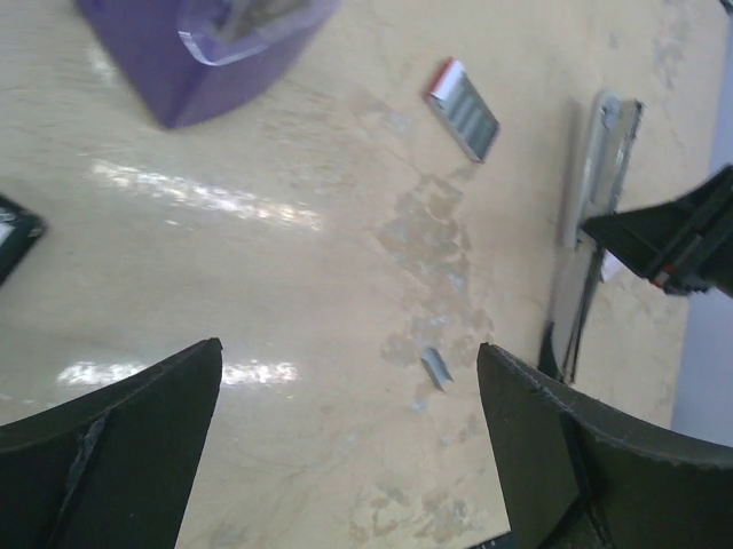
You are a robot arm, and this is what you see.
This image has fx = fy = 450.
* **closer to viewer point column 426, row 347 vs point column 289, row 273:** point column 289, row 273
* **less depth (point column 408, row 453 vs point column 678, row 192):** point column 408, row 453
* **real distance point column 52, row 80 to point column 472, row 26:** 289 millimetres
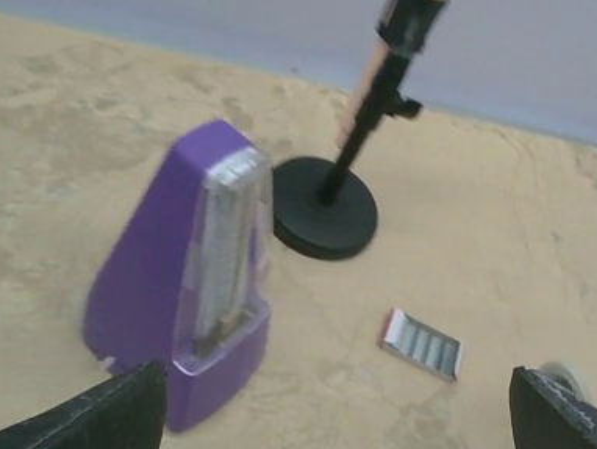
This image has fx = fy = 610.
* **closer to viewer point column 2, row 237 vs point column 430, row 307:** point column 2, row 237
* **real distance point column 425, row 298 to point column 430, row 307:** 10 millimetres
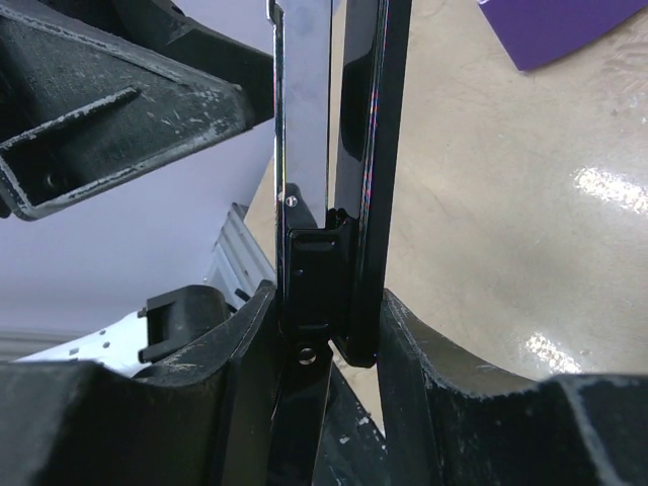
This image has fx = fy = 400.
* **closer to viewer point column 385, row 449 vs point column 622, row 43:** point column 622, row 43
* **real distance point column 622, row 43 to point column 138, row 294:** 687 millimetres
